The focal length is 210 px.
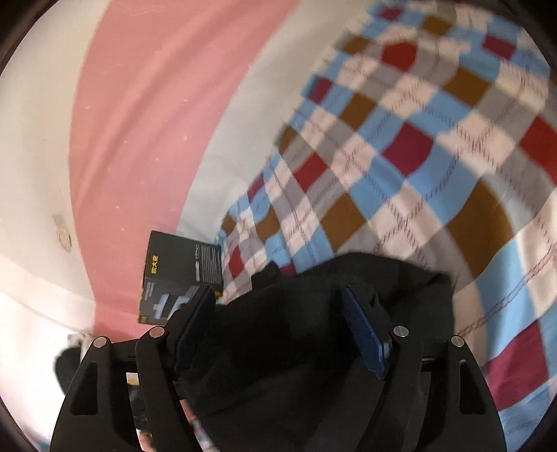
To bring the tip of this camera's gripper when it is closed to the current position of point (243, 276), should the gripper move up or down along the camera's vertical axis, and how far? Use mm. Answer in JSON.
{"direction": "down", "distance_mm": 70}

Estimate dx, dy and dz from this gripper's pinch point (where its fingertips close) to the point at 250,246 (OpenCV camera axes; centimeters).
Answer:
(-6.7, -0.6, 38.9)

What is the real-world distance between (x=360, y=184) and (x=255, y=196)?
31.6 cm

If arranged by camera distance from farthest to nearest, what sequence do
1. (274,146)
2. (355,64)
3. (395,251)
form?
(274,146)
(355,64)
(395,251)

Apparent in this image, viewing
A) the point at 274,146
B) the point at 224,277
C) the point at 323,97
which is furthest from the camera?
the point at 224,277

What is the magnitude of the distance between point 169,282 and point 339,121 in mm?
570

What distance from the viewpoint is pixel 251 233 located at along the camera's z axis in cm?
52.7

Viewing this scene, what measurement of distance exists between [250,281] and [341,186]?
304 mm

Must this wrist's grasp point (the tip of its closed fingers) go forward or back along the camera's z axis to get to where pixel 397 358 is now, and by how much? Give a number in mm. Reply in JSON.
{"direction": "back", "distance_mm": 76}

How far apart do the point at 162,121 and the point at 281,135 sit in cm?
31.3

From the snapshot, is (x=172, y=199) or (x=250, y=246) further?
(x=172, y=199)

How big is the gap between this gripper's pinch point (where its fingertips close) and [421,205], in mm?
202

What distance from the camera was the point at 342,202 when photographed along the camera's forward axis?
32.7 centimetres

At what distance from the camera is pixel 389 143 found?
26.7 cm

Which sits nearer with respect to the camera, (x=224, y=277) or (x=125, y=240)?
(x=224, y=277)

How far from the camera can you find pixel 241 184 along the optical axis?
0.62 metres

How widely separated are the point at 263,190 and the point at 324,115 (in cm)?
24.1

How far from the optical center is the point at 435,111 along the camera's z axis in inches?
7.82

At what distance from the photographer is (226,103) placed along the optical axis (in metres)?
0.44

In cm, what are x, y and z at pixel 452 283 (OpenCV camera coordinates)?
(17.6, 5.0, 15.8)

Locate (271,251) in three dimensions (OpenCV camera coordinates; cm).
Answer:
(-1.3, 3.7, 45.3)

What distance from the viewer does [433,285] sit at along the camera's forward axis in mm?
153

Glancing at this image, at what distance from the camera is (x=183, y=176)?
56.1 centimetres

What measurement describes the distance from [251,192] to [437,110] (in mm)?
485

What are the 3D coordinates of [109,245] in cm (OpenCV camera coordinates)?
(-69.5, 4.8, 68.5)

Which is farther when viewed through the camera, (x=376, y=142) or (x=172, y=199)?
(x=172, y=199)

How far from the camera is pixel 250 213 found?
21.80 inches
